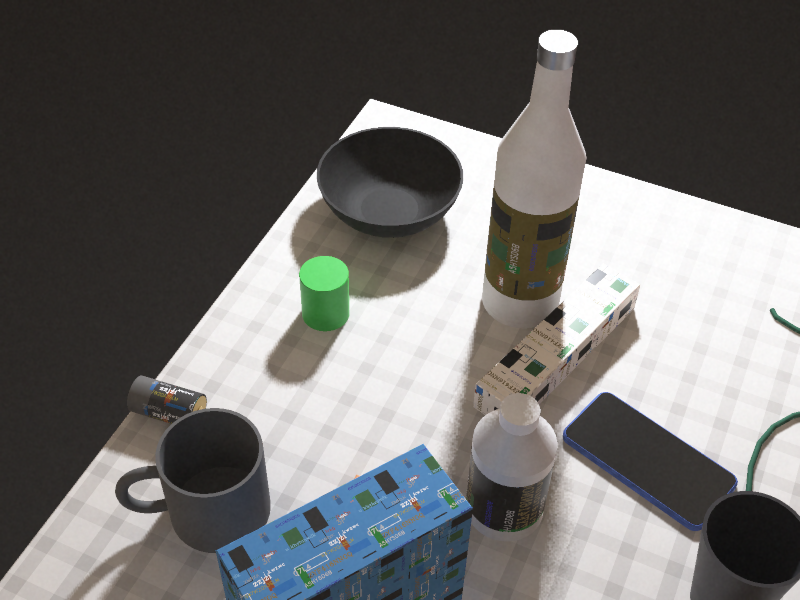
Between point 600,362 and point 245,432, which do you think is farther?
point 600,362

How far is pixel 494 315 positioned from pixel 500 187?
15.7cm

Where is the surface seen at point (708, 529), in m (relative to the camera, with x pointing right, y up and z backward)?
(0.232, -0.172, -0.836)

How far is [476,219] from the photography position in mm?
1163

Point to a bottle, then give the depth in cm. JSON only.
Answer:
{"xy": [535, 195], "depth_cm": 93.6}

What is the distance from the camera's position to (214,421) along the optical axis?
90.1 centimetres

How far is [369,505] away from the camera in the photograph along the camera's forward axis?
701 millimetres

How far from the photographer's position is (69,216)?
2487 millimetres

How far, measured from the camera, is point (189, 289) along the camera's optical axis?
234.7 centimetres

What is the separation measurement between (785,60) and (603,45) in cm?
47.5

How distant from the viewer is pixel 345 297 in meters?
1.039

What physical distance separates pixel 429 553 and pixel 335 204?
513 millimetres

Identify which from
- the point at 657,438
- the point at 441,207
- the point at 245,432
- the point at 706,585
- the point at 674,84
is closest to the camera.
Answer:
the point at 706,585

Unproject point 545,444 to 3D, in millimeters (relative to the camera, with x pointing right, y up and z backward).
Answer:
(111, -110, -846)

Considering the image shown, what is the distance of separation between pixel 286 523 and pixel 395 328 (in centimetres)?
39.2

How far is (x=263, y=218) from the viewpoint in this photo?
8.179 feet

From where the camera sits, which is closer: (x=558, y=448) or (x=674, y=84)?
(x=558, y=448)

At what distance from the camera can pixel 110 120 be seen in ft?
8.895
